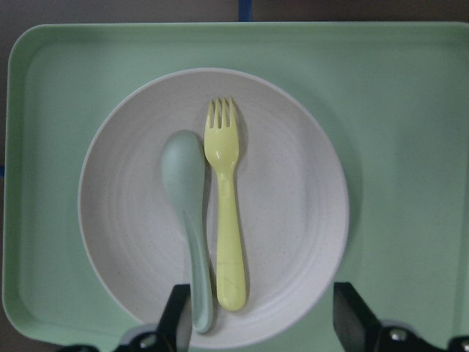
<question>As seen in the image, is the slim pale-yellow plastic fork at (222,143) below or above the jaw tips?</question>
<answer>Above</answer>
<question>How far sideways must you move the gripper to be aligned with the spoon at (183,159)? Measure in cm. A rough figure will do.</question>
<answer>left: 5</answer>
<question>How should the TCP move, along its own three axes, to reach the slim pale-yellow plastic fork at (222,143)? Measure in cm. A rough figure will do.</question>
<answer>left: 2, then up: 7, then forward: 10</answer>
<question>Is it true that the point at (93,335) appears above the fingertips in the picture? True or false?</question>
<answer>False</answer>
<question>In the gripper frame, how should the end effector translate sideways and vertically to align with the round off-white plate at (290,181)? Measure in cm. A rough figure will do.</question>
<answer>right: 3, then up: 4</answer>
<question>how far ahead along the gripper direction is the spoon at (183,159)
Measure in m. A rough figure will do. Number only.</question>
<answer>0.10</answer>
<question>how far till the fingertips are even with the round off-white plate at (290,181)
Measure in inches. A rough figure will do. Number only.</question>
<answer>4</answer>
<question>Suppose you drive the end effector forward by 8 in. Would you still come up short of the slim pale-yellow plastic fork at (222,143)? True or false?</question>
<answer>False</answer>
